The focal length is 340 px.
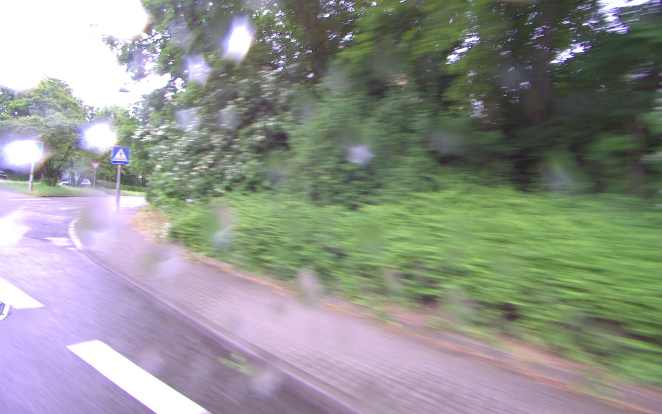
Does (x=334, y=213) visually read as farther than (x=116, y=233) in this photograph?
No

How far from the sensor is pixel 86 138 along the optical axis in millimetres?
25365

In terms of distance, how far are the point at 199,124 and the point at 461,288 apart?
7.43 metres

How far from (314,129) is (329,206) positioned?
1.37 m

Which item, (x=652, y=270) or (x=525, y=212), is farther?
(x=525, y=212)

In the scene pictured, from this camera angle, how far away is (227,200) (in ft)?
25.8

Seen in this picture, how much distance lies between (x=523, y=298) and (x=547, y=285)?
0.26m

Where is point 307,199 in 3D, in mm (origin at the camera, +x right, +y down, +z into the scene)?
(-455, -297, 6257)

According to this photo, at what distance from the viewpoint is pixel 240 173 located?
8392 millimetres

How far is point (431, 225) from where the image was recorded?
15.8 ft

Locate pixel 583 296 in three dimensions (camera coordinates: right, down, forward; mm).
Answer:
(2425, 743, 3287)

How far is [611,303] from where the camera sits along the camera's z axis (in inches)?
125

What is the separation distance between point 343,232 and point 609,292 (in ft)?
10.3

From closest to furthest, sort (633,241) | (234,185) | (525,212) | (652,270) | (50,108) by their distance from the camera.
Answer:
(652,270), (633,241), (525,212), (234,185), (50,108)

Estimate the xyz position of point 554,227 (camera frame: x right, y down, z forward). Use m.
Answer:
(2.80, 0.13, 4.30)

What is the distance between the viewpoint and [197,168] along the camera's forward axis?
889 cm

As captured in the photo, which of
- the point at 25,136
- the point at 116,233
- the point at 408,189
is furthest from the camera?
the point at 25,136

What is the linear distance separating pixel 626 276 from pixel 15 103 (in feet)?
195

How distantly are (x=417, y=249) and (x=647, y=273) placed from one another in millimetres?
2202

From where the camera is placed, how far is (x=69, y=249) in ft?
25.6

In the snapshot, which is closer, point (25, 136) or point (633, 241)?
point (633, 241)

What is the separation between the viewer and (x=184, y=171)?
31.1 feet

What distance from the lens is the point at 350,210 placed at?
20.7ft
